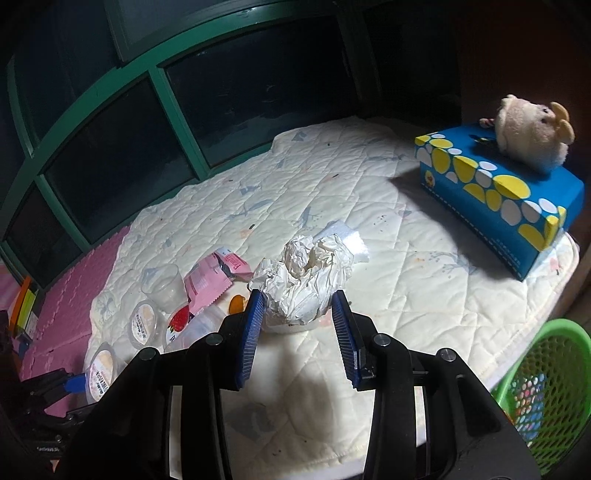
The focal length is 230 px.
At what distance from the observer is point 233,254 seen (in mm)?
288

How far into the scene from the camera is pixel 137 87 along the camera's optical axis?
0.438 meters

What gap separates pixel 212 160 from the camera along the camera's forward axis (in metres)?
0.669

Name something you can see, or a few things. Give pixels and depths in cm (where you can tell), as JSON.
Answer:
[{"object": "green mesh basket", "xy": [547, 388]}, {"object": "crumpled white paper wad", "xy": [301, 283], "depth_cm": 12.3}, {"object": "quilted bed", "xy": [406, 266], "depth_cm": 22.8}]

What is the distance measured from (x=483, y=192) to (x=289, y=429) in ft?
0.951

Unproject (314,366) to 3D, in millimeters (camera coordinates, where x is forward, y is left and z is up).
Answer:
(182, -15, -115)

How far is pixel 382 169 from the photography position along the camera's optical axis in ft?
1.275

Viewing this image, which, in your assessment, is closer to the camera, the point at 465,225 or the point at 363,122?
the point at 465,225

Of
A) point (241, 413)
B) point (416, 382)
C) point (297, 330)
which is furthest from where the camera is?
point (297, 330)

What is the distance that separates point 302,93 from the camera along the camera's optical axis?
24.59 inches

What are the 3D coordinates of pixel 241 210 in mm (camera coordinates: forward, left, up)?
(432, 109, 55)

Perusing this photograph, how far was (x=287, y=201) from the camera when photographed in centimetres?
40.2

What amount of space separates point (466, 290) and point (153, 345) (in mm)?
382

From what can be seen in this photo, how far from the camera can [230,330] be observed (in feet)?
0.280

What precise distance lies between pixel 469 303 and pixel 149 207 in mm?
833

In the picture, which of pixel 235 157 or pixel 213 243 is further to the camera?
pixel 235 157

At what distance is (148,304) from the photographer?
9.64 inches

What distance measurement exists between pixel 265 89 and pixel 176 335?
677 millimetres
